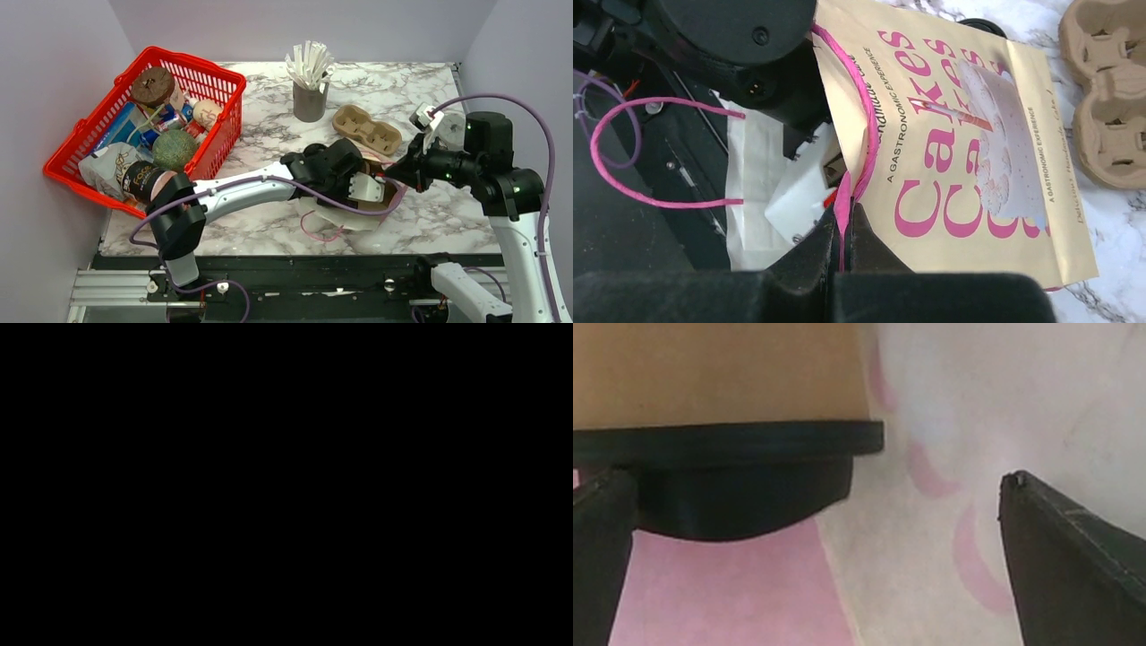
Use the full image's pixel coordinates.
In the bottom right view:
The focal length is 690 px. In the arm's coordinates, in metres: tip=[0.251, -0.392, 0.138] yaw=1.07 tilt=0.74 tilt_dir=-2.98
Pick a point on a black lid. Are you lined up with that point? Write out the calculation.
Black lid: at (740, 481)
Going straight down, the gripper lands at: (839, 471)
Error right in the picture ≈ -0.014 m
Error up in the picture ≈ 0.001 m
Picture right, in the arm's axes = (cos(yaw), sin(yaw)) = (cos(1.07), sin(1.07)) = (0.480, 0.877)
Picture up, in the arm's axes = (-sin(yaw), cos(yaw)) = (-0.877, 0.480)
Move = error right * picture right + error up * picture up = -0.014 * (0.480, 0.877) + 0.001 * (-0.877, 0.480) = (-0.008, -0.012) m
New position = tip + move = (0.251, -0.392) + (-0.008, -0.012) = (0.243, -0.404) m
Distance to move = sqrt((-0.008)^2 + (-0.012)^2) = 0.014 m
Lined up (within 0.02 m)? 0.014 < 0.02, so yes
